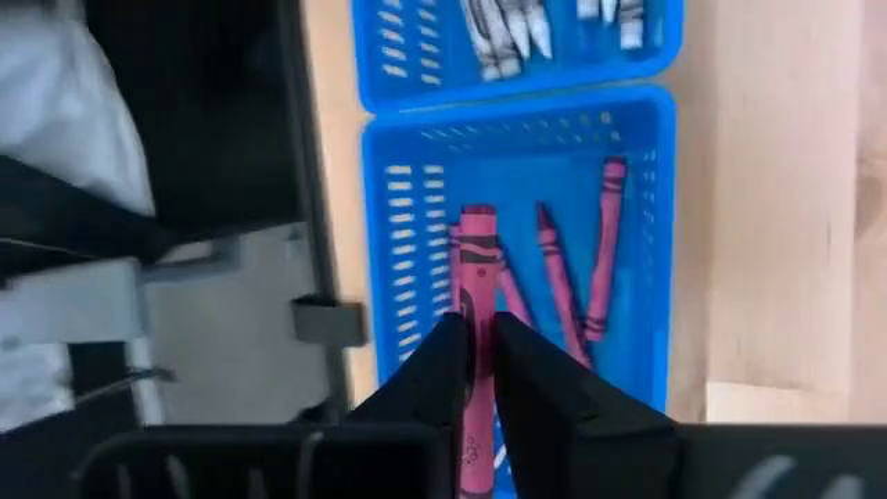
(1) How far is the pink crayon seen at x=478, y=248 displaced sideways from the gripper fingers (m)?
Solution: left: 0.002 m
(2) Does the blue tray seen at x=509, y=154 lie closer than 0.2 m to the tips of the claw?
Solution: yes
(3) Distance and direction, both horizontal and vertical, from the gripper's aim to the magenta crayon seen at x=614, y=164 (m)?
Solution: right: 0.059 m; up: 0.025 m
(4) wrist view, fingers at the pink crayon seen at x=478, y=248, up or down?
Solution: up
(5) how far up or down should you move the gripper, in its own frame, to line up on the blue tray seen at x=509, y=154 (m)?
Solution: up: 0.025 m
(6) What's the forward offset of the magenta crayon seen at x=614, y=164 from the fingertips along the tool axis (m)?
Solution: approximately 0.086 m
